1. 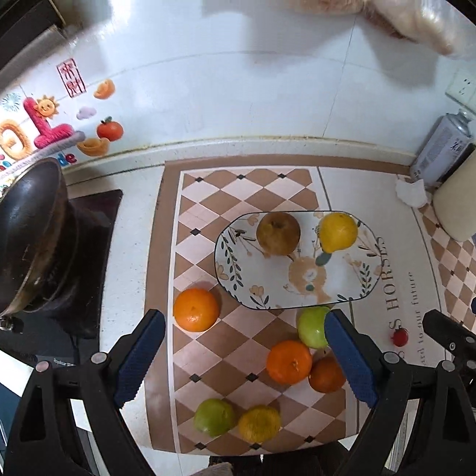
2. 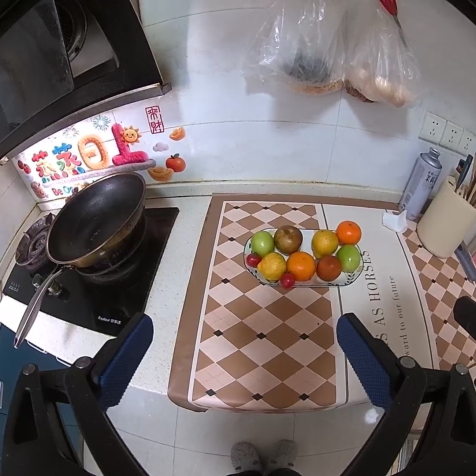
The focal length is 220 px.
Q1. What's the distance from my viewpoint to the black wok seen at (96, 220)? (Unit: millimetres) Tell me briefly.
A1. Estimated at 550 mm.

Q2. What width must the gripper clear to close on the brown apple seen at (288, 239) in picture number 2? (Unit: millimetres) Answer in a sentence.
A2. It's about 65 mm across.

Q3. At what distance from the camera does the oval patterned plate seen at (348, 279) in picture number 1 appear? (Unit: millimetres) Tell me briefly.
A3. 342 mm from the camera.

